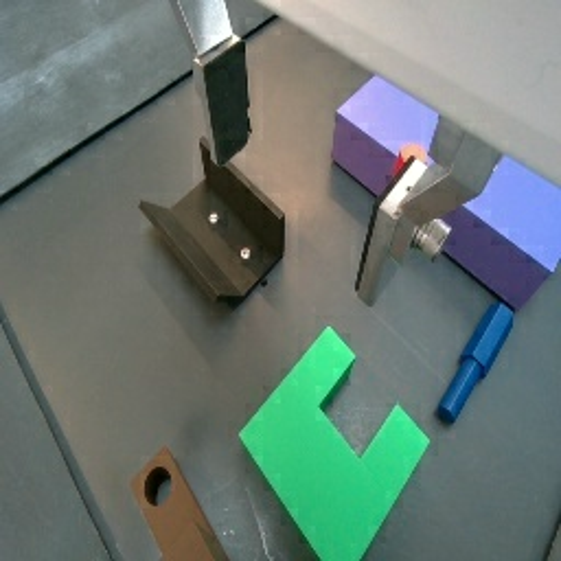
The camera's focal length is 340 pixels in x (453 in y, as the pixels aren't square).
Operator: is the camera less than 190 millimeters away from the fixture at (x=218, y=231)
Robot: no
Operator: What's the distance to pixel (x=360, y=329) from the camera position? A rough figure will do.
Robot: about 320 millimeters
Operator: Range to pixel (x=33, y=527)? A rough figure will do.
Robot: about 225 millimeters
